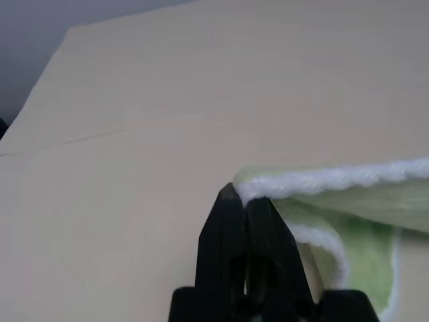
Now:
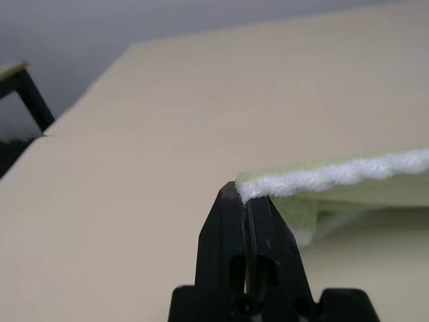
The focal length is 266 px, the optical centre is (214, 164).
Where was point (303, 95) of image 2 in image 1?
[245, 99]
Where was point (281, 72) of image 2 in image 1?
[226, 70]
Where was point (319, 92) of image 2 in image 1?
[258, 96]
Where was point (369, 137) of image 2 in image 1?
[294, 147]
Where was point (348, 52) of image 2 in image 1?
[288, 46]
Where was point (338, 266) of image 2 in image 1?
hidden
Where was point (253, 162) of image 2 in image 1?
[198, 176]
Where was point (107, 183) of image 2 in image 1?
[67, 204]
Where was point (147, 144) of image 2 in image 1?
[102, 159]
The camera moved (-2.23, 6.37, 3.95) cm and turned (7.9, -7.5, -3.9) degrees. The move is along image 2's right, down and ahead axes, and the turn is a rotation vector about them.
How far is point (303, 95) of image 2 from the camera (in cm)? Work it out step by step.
In image 1: (245, 99)
Lens distortion: small
Corrected for the turn = (245, 99) rotated by (-7.9, 7.5, 3.9) degrees = (283, 139)
Parallax in y = 139 - 95 = 44 px
Pixels from centre = 139 - 164 = -25 px
Depth = (focal length × move down - pixels from centre × move ahead) / parallax = (266 × 6.37 - (-25) × 3.95) / 44 = (1694.42 - (-98.75)) / 44 = 1793.17 / 44 = 40.8 cm
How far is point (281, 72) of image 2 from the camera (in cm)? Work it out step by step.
In image 1: (226, 70)
Lens distortion: small
Corrected for the turn = (226, 70) rotated by (-7.9, 7.5, 3.9) degrees = (265, 111)
Parallax in y = 111 - 72 = 39 px
Pixels from centre = 111 - 164 = -53 px
Depth = (focal length × move down - pixels from centre × move ahead) / parallax = (266 × 6.37 - (-53) × 3.95) / 39 = (1694.42 - (-209.35)) / 39 = 1903.77 / 39 = 48.8 cm
